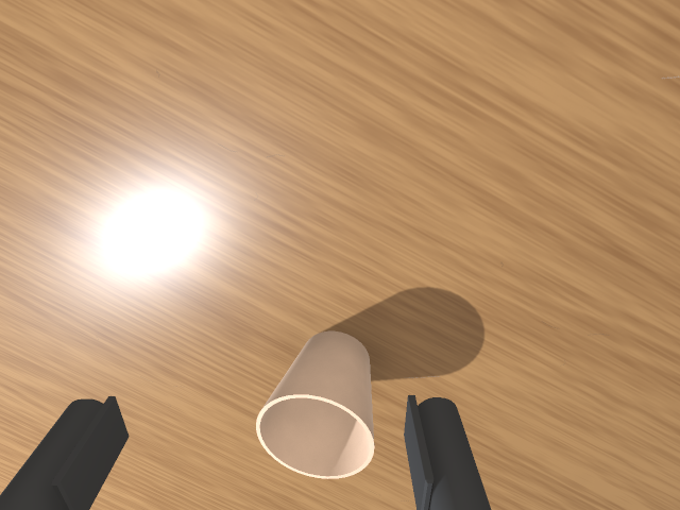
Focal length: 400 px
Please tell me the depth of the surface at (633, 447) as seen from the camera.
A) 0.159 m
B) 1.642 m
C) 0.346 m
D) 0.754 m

C

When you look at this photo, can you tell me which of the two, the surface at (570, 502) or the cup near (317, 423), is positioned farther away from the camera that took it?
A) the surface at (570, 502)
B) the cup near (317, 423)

A

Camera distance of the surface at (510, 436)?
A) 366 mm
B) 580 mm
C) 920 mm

A

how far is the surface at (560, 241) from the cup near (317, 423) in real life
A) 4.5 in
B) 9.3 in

B

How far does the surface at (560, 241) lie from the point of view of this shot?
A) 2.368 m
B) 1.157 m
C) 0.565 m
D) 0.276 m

D

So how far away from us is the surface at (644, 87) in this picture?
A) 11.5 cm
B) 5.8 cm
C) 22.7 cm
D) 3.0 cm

C

